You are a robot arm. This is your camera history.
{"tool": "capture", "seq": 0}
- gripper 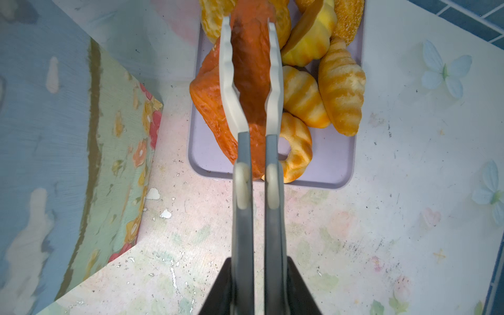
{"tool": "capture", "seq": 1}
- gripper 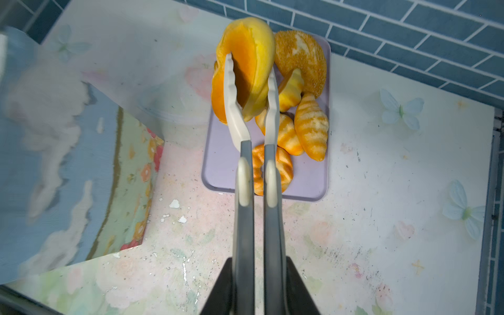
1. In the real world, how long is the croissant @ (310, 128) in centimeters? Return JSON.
{"estimate_cm": 12.6}
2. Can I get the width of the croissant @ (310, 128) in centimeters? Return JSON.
{"estimate_cm": 6.7}
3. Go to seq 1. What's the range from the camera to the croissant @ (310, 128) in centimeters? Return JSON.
{"estimate_cm": 34.8}
